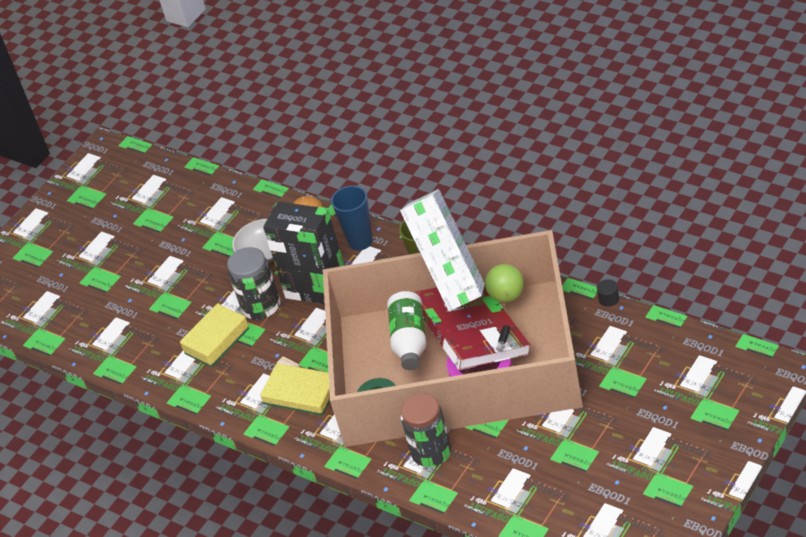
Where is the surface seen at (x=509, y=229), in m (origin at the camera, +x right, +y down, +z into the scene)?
(0.249, -0.092, 4.571)

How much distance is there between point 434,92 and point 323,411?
182.0 centimetres

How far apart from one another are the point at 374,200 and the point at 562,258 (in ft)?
1.699

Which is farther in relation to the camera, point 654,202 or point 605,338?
point 654,202

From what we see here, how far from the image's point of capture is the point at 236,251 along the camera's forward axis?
3426 mm

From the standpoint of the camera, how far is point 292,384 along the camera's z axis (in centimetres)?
331.4

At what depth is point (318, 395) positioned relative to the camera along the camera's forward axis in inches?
129.41

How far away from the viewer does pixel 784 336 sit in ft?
13.775

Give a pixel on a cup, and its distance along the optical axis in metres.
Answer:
(353,216), 3.476 metres

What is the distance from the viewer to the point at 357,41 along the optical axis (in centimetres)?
515.7

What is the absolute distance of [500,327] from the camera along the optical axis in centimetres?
326.1

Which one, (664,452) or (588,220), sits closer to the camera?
(664,452)

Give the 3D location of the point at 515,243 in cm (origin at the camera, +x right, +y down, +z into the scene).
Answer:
(19.3, -4.2, 333.5)

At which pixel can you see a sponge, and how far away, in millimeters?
(297, 389), 3304 millimeters

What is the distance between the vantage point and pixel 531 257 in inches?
132.32

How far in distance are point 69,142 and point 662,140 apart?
5.061ft

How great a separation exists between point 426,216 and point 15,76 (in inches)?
81.02

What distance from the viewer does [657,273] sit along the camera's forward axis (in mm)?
4392

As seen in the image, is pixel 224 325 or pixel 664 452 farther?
pixel 224 325
